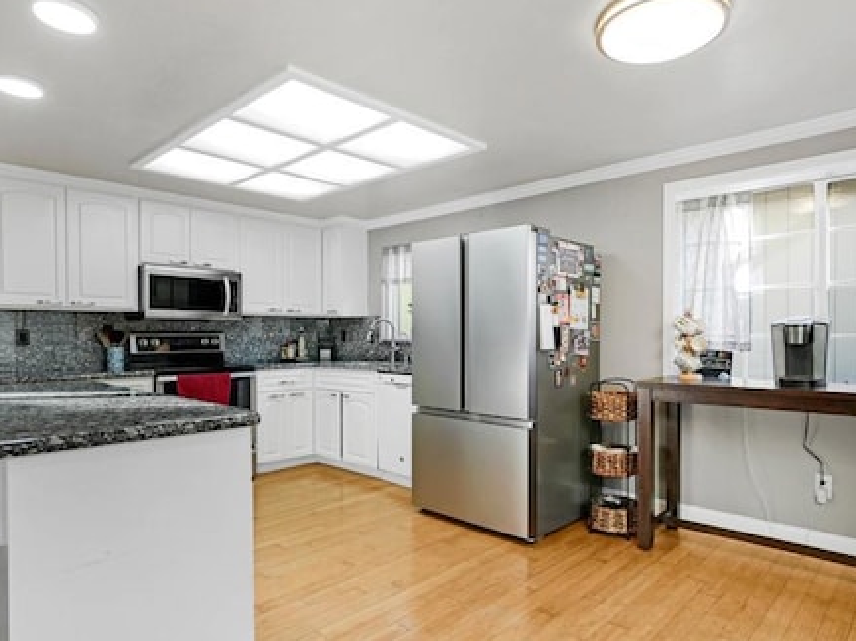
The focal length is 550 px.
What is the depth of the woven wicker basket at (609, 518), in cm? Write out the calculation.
Opposite edges: (589, 515), (634, 515)
Real span ≈ 26.6 cm
Span in pixels = 634 − 589 = 45 px
Distance = focal length × real span ÷ span in pixels = 550 × 26.6 ÷ 45 = 325.1 cm
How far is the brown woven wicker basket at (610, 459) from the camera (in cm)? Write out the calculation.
Opposite edges: (590, 460), (636, 460)
Real span ≈ 27.9 cm
Span in pixels = 636 − 590 = 46 px
Distance = focal length × real span ÷ span in pixels = 550 × 27.9 ÷ 46 = 333.6 cm
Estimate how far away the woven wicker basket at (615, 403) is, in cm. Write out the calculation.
Opposite edges: (589, 400), (635, 400)
Real span ≈ 28.3 cm
Span in pixels = 635 − 589 = 46 px
Distance = focal length × real span ÷ span in pixels = 550 × 28.3 ÷ 46 = 338.4 cm
